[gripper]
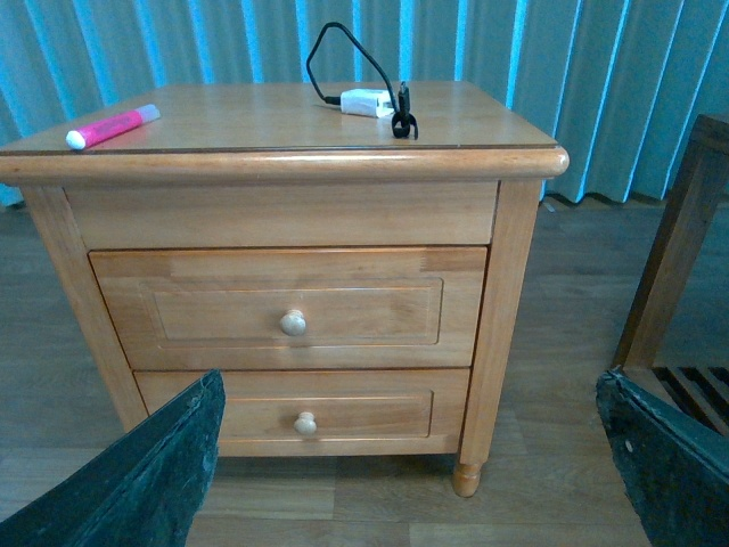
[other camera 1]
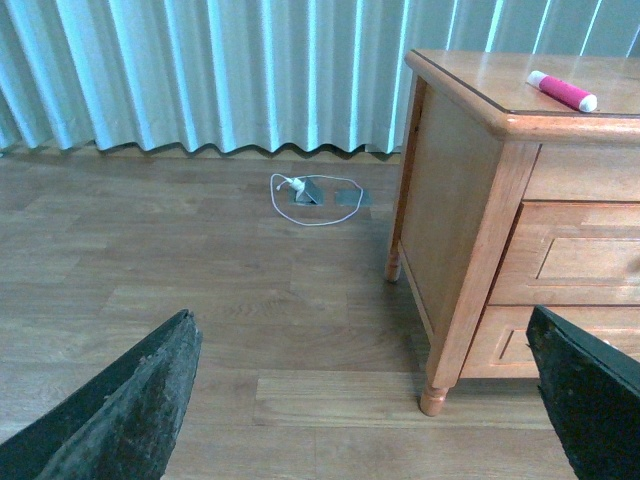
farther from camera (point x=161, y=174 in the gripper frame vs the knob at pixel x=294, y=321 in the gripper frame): knob at pixel x=294, y=321 in the gripper frame
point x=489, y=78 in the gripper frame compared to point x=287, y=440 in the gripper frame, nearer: point x=287, y=440 in the gripper frame
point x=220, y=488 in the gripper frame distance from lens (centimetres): 66
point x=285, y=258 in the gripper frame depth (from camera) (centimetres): 42
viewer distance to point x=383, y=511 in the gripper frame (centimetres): 63
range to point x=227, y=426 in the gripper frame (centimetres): 55
